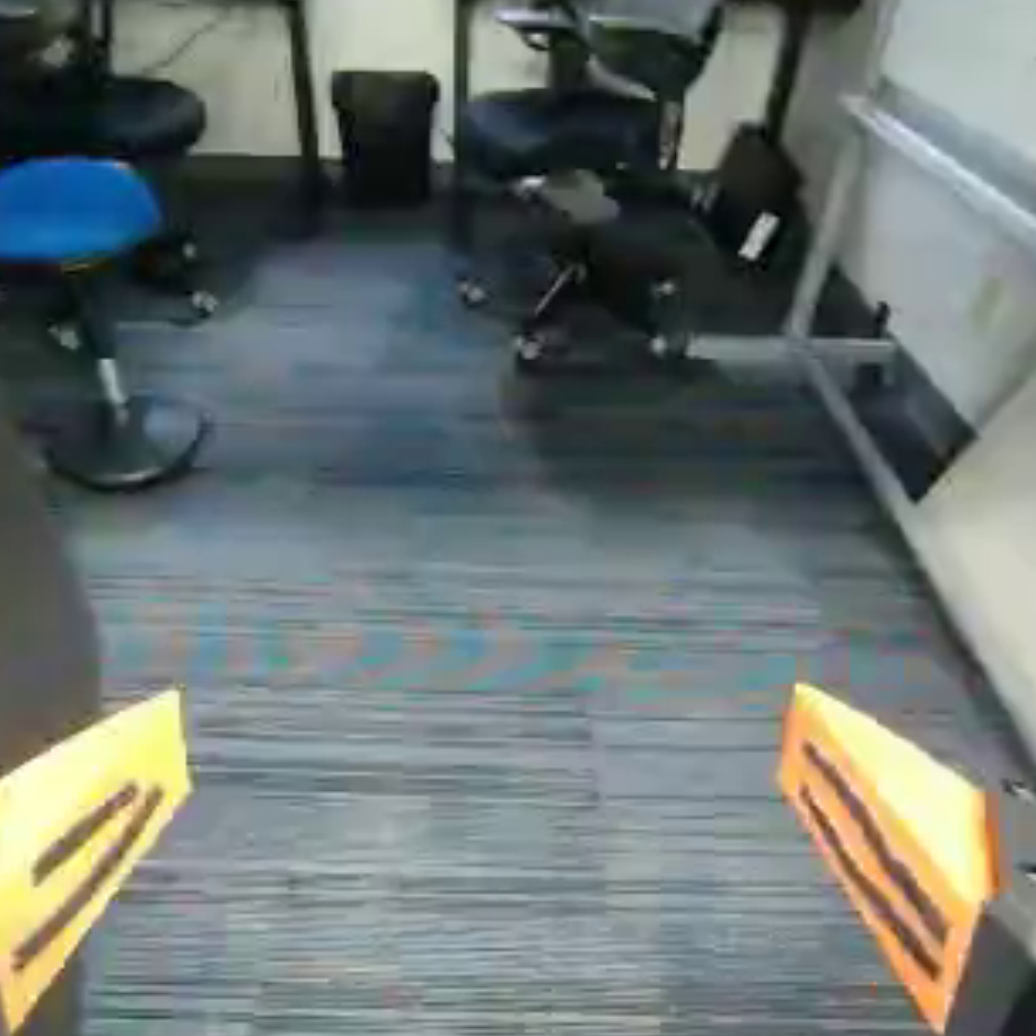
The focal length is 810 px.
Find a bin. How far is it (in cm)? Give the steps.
Position in the image: (387, 106)
Opposite edges: (343, 138), (431, 138)
Span in pixels = 431 - 343 = 88 px
True span ≈ 31.4 cm
Distance = focal length × true span / span in pixels = 810 × 31.4 / 88 = 289.0 cm
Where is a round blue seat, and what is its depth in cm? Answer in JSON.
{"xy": [62, 208], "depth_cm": 134.7}
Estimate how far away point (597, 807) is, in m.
1.15
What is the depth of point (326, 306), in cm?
234.1
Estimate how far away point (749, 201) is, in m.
2.63
